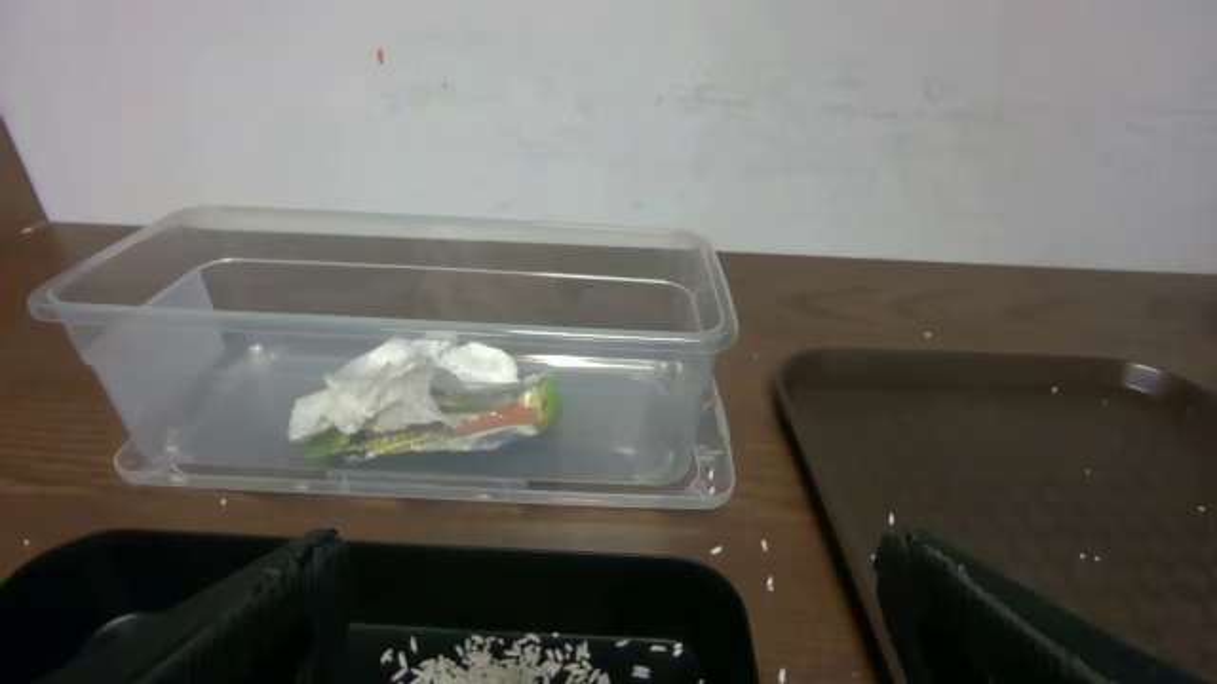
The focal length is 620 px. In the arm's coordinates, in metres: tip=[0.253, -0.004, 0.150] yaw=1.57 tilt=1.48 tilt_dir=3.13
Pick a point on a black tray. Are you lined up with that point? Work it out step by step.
Black tray: pixel (438, 595)
Where the gripper would land if lowered straight down: below the picture
Error right in the picture ≈ -0.061 m
Error up in the picture ≈ 0.098 m
Picture right, in the arm's axes = (cos(yaw), sin(yaw)) = (cos(1.57), sin(1.57)) = (0.001, 1.000)
Picture up, in the arm's axes = (-sin(yaw), cos(yaw)) = (-1.000, 0.001)
Move = error right × picture right + error up × picture up = -0.061 × (0.001, 1.000) + 0.098 × (-1.000, 0.001) = (-0.098, -0.061) m
Target = tip + move = (0.253, -0.004) + (-0.098, -0.061) = (0.155, -0.065) m
Distance to move = √((-0.098)² + (-0.061)²) = 0.115 m
Lined up (within 0.02 m)? 0.115 ≥ 0.02, so no
